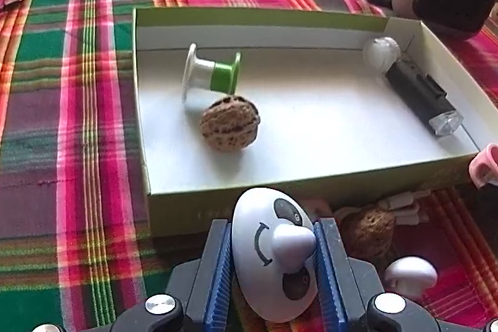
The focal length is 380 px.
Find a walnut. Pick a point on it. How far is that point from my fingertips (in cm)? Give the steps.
Where the fingertips would meet: pixel (270, 233), depth ≈ 13.1 cm
Walnut: pixel (228, 127), depth ≈ 19.3 cm
Ahead = object depth - fingertip depth = 19.3 - 13.1 = 6.2 cm
Right of the fingertips ≈ -2.1 cm
Down from the fingertips ≈ -3.8 cm
Straight-line distance = √(ahead² + right² + down²) = √(6.2² + (-2.1)² + (-3.8)²) = 7.6 cm
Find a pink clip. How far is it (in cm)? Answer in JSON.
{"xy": [490, 163], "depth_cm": 18.0}
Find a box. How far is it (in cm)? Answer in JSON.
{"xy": [339, 138], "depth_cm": 23.6}
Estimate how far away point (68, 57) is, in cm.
23.5
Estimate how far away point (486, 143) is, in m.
0.26
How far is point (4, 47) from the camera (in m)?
0.23
